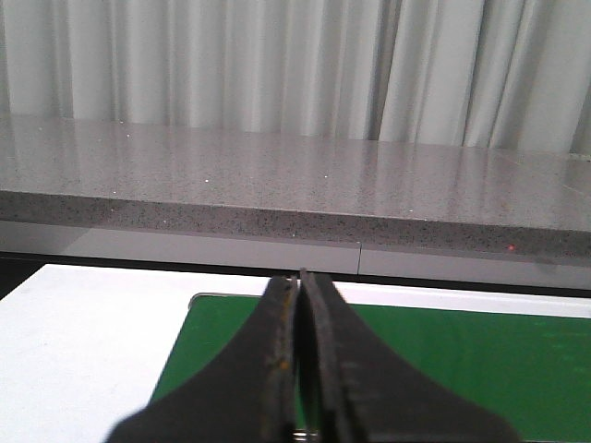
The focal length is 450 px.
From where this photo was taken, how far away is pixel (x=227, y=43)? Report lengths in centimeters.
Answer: approximately 105.2 cm
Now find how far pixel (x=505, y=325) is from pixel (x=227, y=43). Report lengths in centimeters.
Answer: approximately 87.6 cm
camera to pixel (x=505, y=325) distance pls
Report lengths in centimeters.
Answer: approximately 39.9 cm
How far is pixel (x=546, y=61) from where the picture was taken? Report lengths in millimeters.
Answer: approximately 1066 mm
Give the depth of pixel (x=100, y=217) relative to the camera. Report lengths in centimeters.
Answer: approximately 59.4 cm
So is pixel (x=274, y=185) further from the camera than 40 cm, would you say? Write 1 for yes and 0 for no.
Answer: 1
